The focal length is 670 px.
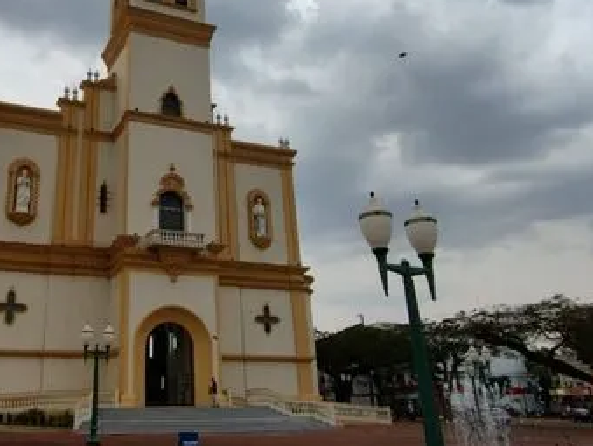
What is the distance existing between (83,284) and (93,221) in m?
2.85

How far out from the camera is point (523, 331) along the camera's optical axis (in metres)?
40.0

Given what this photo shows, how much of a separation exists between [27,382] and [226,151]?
14088 mm

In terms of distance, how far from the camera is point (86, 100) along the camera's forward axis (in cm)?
2968

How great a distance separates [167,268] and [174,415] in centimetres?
625

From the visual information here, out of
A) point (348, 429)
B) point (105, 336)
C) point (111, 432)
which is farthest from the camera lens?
point (348, 429)

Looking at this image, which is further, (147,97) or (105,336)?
(147,97)

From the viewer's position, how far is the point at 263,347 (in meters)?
30.7

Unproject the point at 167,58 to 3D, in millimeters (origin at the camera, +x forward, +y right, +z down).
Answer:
(30640, -6155, -7796)

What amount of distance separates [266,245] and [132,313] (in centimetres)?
857

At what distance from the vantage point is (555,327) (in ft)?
125

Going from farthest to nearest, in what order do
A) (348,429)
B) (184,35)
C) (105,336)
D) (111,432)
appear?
1. (184,35)
2. (348,429)
3. (111,432)
4. (105,336)

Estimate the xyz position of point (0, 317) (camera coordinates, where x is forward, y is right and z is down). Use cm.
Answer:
(2525, -1170, 380)

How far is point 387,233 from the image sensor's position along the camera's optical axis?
7.86 m

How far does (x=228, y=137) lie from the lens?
1300 inches

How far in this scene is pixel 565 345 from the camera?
38.0 meters

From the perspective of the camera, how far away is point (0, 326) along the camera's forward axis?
992 inches

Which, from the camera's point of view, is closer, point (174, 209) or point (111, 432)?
point (111, 432)

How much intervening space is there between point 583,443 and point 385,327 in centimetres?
3316

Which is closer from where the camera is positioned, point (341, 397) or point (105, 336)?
point (105, 336)

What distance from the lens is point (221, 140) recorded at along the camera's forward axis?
32730 mm

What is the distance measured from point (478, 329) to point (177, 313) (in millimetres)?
20036

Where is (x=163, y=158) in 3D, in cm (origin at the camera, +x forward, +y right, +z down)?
(2891, -592, -285)
